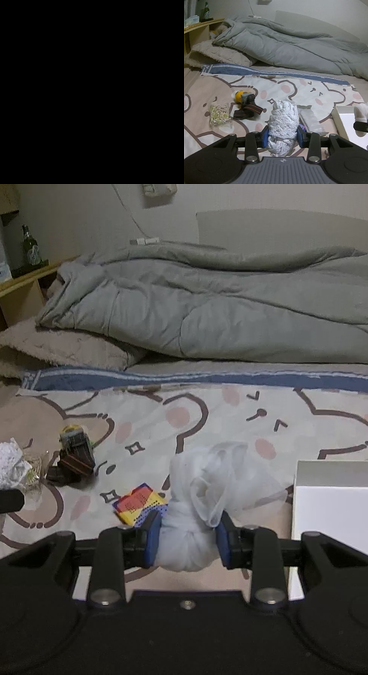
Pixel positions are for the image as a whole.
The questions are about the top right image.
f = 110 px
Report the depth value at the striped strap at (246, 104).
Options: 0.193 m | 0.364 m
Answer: 0.364 m
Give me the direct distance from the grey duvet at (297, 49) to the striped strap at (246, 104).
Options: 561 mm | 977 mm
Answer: 561 mm
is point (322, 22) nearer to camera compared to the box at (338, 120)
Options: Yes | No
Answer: No
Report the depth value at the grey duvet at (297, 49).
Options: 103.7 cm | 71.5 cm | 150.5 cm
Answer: 71.5 cm
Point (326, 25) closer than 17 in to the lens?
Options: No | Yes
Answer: No
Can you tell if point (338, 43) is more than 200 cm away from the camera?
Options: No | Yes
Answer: No
